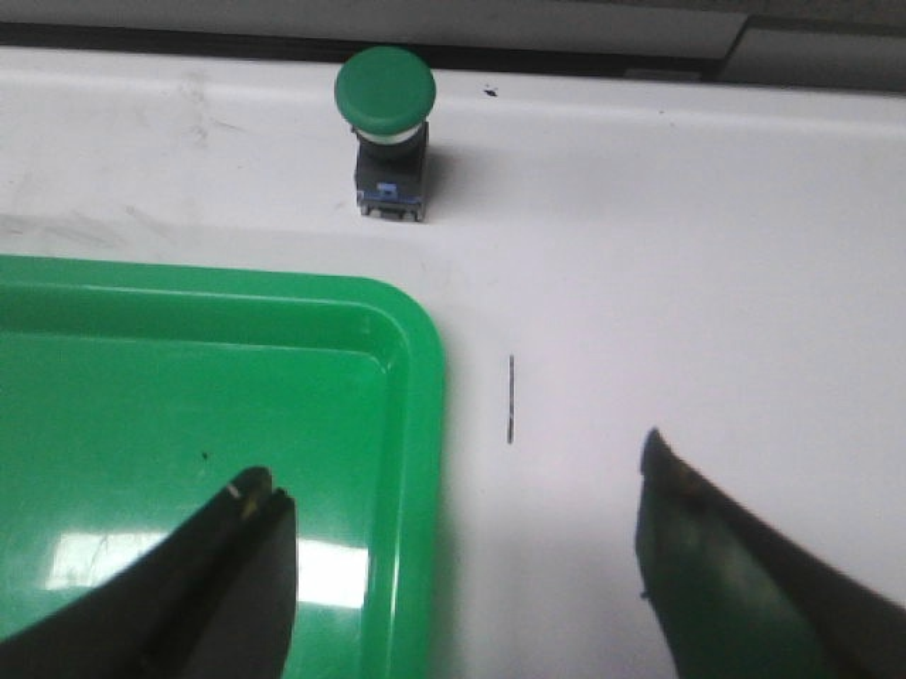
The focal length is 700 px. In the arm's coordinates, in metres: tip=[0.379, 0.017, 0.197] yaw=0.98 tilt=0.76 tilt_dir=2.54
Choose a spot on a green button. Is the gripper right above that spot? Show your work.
Green button: pixel (385, 91)
Going straight down, the gripper lands at: (463, 573)
Offset right in the image: about -0.026 m
Offset up in the image: about 0.168 m
Image right, in the arm's axes = (cos(yaw), sin(yaw)) = (cos(0.98), sin(0.98)) = (0.557, 0.830)
Image up, in the arm's axes = (-sin(yaw), cos(yaw)) = (-0.830, 0.557)
Move = offset right * image right + offset up * image up = -0.026 * (0.557, 0.830) + 0.168 * (-0.830, 0.557) = (-0.154, 0.072) m
New position = tip + move = (0.379, 0.017) + (-0.154, 0.072) = (0.225, 0.089) m
Length of the move = sqrt((-0.154)^2 + 0.072^2) = 0.170 m
Lined up (within 0.02 m)? 0.170 >= 0.02, so no
